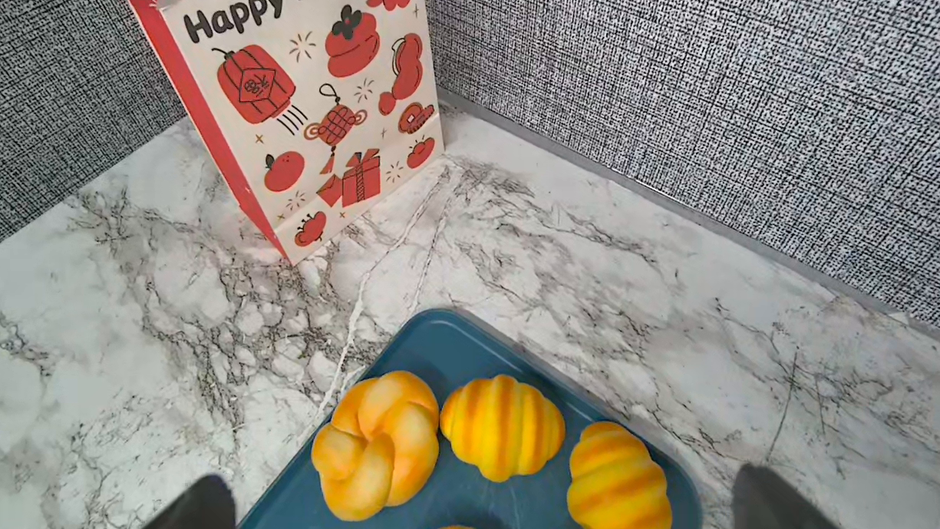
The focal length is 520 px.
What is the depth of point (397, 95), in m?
0.499
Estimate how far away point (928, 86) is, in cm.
38.5
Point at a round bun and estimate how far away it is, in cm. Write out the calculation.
Position in the image: (375, 450)
Edges: (314, 465), (437, 426)
Span in the image = √((437 - 314)² + (465 - 426)²) = 129 px
Physical span ≈ 9.2 cm
Distance from the camera = focal length × physical span / span in the image = 520 × 9.2 / 129 = 37.1 cm
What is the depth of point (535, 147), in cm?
60.8
